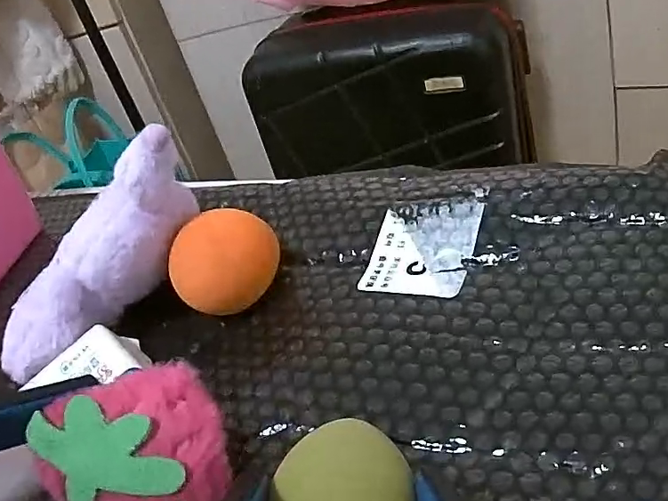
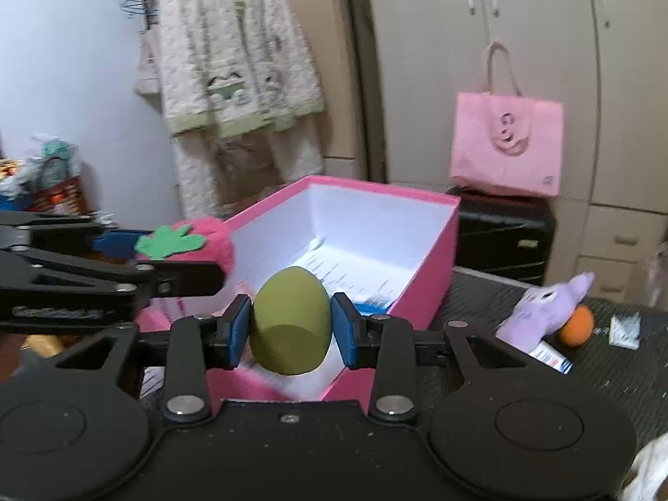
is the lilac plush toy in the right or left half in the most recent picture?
right
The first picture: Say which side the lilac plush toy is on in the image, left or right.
left
